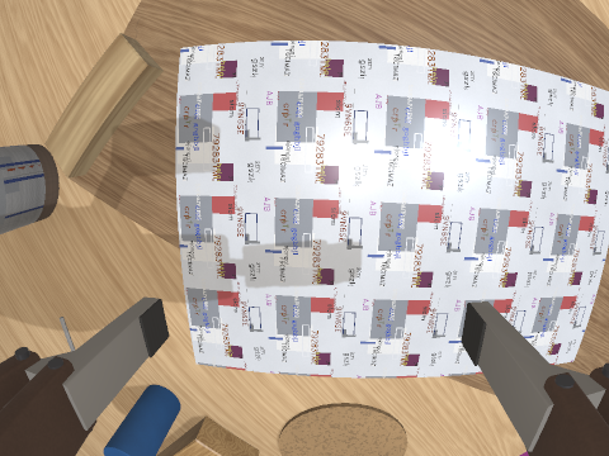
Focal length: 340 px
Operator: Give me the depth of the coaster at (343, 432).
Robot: Approximately 22.3 centimeters.
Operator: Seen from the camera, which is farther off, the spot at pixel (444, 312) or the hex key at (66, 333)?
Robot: Looks like the hex key at (66, 333).
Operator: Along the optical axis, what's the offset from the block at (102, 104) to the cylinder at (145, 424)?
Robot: The cylinder at (145, 424) is 2.7 centimeters farther back.
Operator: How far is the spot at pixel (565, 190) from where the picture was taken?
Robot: Roughly 16.8 centimeters.
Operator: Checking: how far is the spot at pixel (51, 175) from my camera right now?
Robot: 19.3 centimeters, roughly.
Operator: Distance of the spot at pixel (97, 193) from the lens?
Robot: 20.0 centimeters.
